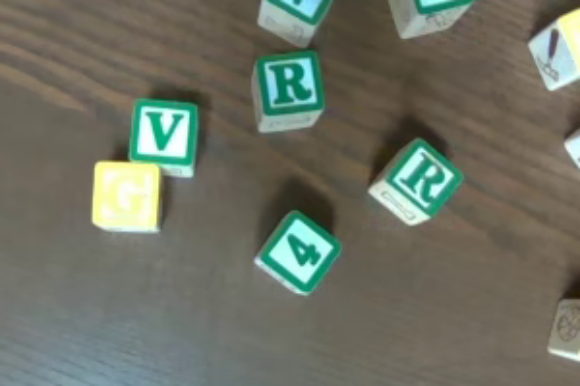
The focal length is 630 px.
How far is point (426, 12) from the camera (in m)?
0.31
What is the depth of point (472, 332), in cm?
33.4
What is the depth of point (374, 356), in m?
0.33
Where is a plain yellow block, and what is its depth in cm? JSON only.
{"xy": [124, 192], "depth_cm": 29.4}
